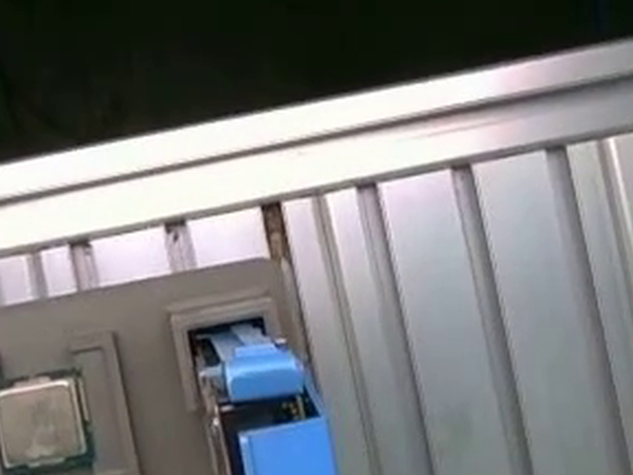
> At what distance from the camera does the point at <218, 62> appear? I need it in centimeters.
It's 116.7 centimeters away.
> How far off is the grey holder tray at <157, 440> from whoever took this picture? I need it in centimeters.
Around 33.9 centimeters.
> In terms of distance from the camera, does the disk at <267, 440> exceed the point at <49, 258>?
no
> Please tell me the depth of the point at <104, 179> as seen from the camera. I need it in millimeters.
Close to 347 millimeters.
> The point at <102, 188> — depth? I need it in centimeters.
It's roughly 34.7 centimeters from the lens.
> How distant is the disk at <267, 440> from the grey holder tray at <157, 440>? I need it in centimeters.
About 15.5 centimeters apart.
